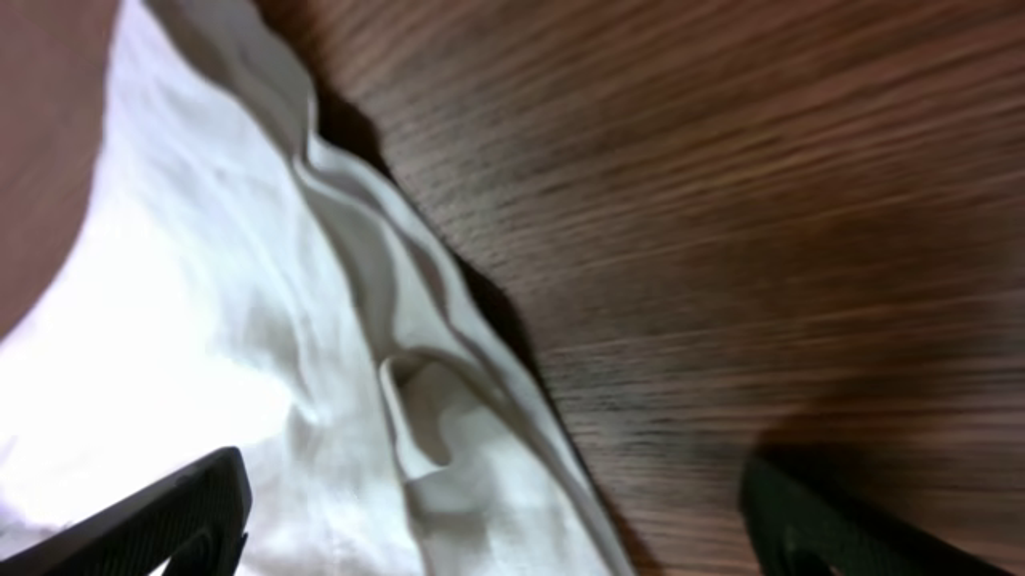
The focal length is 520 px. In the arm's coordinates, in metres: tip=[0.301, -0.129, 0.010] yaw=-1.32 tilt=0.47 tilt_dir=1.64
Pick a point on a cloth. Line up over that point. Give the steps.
Cloth: pixel (253, 320)
Where the gripper would land: (555, 412)
Offset right in the image ≈ -0.086 m
Offset up in the image ≈ 0.008 m
Image right, in the arm's axes = (cos(yaw), sin(yaw)) = (cos(-1.32), sin(-1.32)) = (0.248, -0.969)
Image up, in the arm's axes = (-sin(yaw), cos(yaw)) = (0.969, 0.248)
Move = offset right × image right + offset up × image up = -0.086 × (0.248, -0.969) + 0.008 × (0.969, 0.248) = (-0.014, 0.085) m
New position = tip + move = (0.301, -0.129) + (-0.014, 0.085) = (0.287, -0.044) m
Distance to move = √((-0.014)² + 0.085²) = 0.086 m
Lined up to begin with (within 0.02 m)? 0.086 ≥ 0.02, so no
